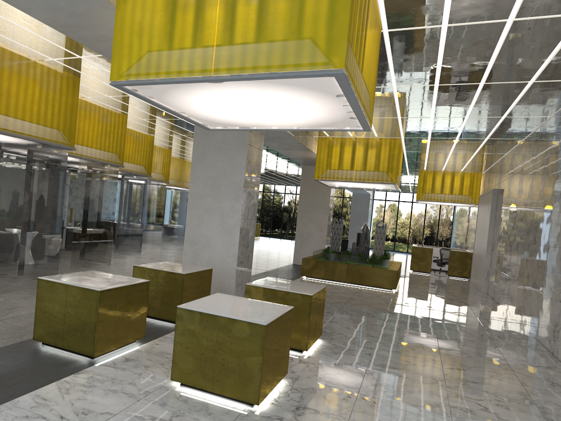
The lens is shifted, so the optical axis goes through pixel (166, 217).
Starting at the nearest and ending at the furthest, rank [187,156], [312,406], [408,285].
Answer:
[312,406], [408,285], [187,156]

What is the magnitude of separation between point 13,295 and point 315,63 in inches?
357

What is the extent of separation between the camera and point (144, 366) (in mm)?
7321

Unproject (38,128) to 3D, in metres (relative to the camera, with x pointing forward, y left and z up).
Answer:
(11.99, 3.29, 2.28)

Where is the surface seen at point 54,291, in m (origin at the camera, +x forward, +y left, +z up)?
(7.62, 1.84, -1.20)

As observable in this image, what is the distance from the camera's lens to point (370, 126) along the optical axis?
784 cm

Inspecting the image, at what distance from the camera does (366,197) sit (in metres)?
44.5

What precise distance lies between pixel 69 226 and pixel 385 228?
1422 centimetres

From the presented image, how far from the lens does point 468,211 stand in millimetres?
31679

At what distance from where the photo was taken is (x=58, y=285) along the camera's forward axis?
7.58 meters

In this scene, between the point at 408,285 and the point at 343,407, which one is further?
the point at 408,285

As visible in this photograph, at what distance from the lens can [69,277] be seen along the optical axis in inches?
319

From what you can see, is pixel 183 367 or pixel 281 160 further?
pixel 281 160

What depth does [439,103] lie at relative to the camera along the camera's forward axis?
1240 cm

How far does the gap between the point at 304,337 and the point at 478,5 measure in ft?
19.6

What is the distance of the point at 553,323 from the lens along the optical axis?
10.7 metres

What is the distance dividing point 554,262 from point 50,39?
12744mm

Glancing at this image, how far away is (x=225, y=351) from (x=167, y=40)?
4128 mm

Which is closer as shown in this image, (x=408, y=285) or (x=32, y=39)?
(x=32, y=39)

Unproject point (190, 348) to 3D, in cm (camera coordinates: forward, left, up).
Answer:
(645, -32, -181)

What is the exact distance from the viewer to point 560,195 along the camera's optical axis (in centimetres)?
1115

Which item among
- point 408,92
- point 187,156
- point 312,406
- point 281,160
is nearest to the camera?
point 312,406

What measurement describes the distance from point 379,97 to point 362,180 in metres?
6.59
